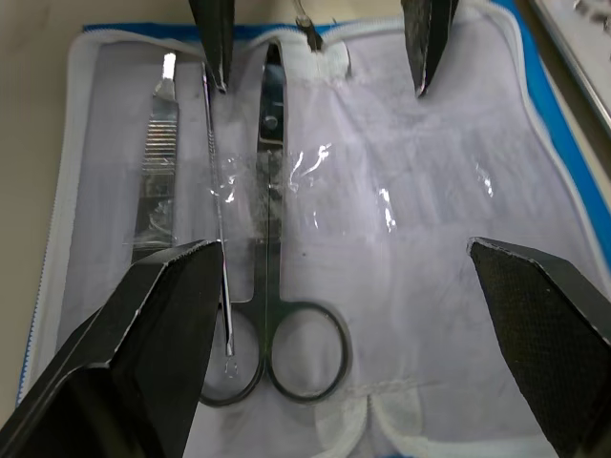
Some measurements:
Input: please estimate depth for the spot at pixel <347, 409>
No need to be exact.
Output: 4 inches.
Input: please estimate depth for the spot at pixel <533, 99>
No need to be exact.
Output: 6 inches.
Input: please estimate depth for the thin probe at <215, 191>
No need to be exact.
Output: 5 inches.
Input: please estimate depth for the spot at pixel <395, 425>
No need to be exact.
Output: 4 inches.
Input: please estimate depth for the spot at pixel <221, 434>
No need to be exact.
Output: 4 inches.
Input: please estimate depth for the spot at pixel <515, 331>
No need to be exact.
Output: 3 inches.
